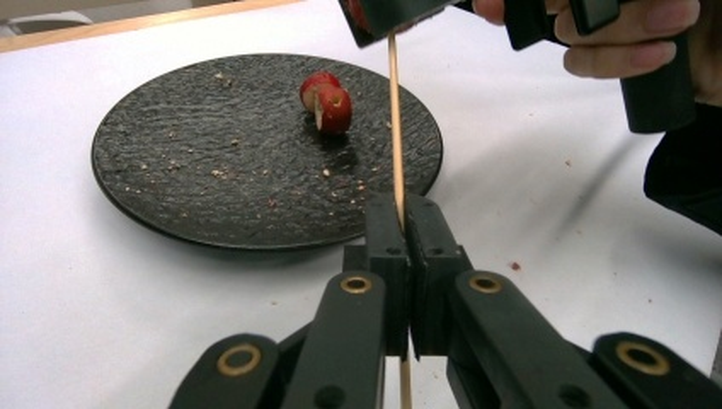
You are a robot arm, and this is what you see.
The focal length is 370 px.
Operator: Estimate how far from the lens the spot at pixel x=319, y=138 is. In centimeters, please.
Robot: 25.0 centimeters
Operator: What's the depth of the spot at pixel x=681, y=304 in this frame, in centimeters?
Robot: 19.3 centimeters
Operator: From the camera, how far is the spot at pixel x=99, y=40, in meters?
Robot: 0.343 meters
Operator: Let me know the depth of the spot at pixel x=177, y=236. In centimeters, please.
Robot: 16.4 centimeters
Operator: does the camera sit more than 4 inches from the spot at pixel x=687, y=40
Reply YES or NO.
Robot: YES
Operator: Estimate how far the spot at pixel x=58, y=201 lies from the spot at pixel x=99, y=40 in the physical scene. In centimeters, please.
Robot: 22.2 centimeters
